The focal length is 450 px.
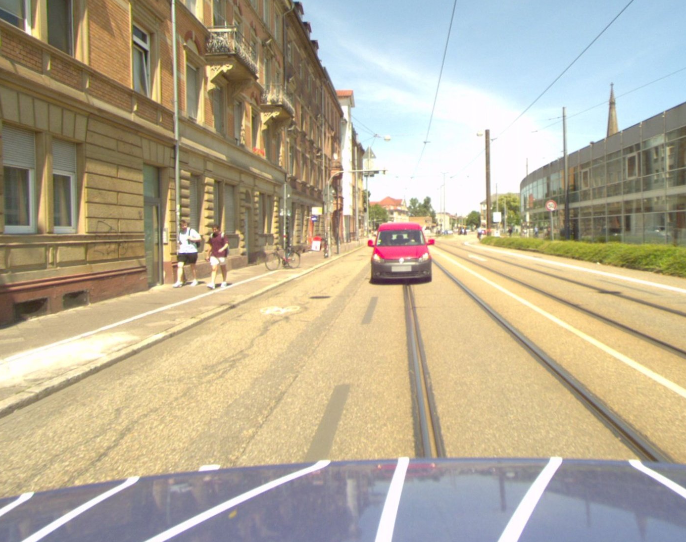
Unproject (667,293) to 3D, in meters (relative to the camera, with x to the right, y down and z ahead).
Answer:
(7.84, 0.57, 9.92)

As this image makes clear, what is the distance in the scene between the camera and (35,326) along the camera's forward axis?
888 centimetres

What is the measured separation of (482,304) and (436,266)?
980cm

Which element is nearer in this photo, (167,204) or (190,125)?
(167,204)

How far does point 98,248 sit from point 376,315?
20.7 feet

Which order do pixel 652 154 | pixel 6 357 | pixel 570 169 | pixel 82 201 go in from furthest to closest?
1. pixel 570 169
2. pixel 652 154
3. pixel 82 201
4. pixel 6 357

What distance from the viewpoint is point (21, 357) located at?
7.08m

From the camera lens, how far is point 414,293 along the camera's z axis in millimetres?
11725

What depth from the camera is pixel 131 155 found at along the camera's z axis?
38.3 feet

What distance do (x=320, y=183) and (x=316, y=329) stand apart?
30914 mm

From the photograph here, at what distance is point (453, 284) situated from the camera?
43.7 feet

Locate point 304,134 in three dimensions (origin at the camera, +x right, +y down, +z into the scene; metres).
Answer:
(-2.42, -9.37, 30.92)

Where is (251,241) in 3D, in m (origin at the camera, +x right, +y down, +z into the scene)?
(-3.90, -1.39, 21.00)

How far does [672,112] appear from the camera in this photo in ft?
63.0

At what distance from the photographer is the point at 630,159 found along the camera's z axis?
25.9 meters

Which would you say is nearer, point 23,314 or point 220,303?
point 23,314

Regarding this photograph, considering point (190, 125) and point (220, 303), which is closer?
point (220, 303)

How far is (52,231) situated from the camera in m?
9.82

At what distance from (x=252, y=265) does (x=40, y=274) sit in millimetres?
11907

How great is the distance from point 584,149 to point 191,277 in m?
28.2

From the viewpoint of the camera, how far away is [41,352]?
726 centimetres

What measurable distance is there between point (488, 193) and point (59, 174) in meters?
45.3

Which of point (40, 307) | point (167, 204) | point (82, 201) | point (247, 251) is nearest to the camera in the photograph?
point (40, 307)
